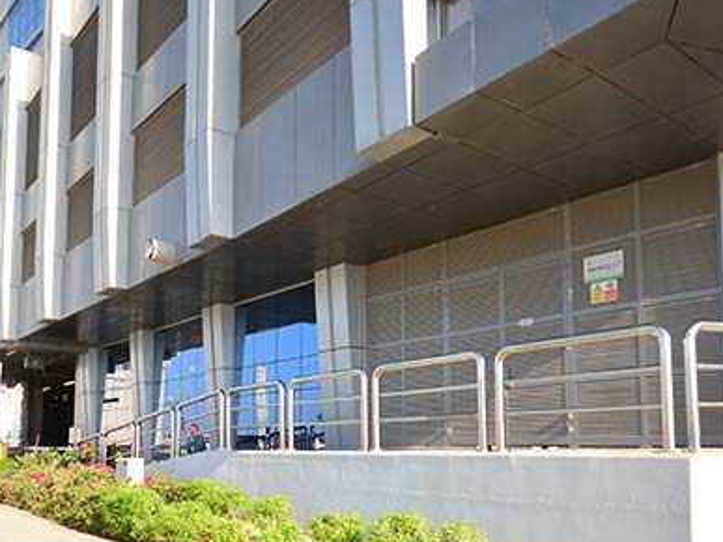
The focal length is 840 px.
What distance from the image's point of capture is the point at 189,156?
16.4 meters

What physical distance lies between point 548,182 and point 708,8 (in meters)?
4.79

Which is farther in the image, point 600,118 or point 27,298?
point 27,298

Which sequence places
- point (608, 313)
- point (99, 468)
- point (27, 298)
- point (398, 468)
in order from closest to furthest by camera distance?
1. point (398, 468)
2. point (608, 313)
3. point (99, 468)
4. point (27, 298)

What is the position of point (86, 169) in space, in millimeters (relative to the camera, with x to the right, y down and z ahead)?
(-8095, -2991, 24296)

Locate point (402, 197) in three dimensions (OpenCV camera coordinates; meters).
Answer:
(0.62, -1.15, 13.17)

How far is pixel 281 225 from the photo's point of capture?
580 inches

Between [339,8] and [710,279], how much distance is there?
6.90 metres

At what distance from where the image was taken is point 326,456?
11297 mm

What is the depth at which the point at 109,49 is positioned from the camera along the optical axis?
2154 cm

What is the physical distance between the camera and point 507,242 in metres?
14.5

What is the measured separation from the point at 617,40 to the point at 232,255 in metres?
10.0

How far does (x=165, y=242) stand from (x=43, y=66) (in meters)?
12.9

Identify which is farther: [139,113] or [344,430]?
[139,113]

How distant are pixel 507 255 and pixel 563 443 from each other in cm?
333

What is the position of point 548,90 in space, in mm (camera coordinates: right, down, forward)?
(2063, -2001, 9532)

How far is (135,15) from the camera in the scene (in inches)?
853

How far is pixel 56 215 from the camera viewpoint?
84.1ft

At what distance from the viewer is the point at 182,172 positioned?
18.6 m

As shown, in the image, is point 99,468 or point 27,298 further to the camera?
point 27,298

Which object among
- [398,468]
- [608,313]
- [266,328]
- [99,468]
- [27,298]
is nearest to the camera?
[398,468]

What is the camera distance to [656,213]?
12.2 m

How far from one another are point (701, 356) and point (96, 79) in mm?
19183
